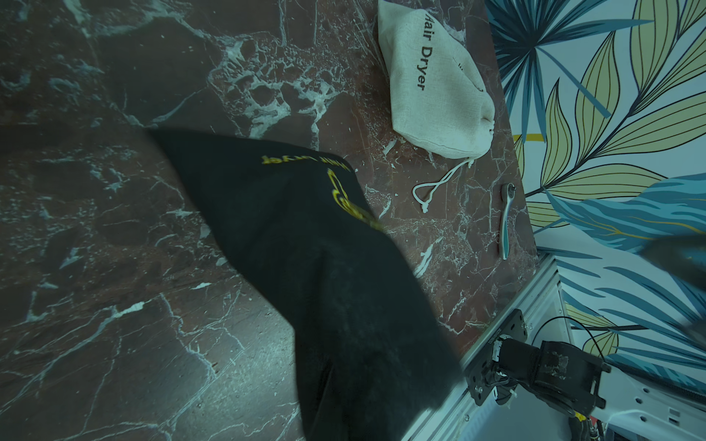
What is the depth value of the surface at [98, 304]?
20 cm
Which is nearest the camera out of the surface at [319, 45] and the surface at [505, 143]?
the surface at [319, 45]
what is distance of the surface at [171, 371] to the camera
22 cm
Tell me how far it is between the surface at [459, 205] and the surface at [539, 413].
51 cm
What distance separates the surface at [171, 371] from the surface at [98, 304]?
8 cm
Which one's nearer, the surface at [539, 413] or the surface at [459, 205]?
the surface at [459, 205]
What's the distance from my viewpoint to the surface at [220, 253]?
25 cm
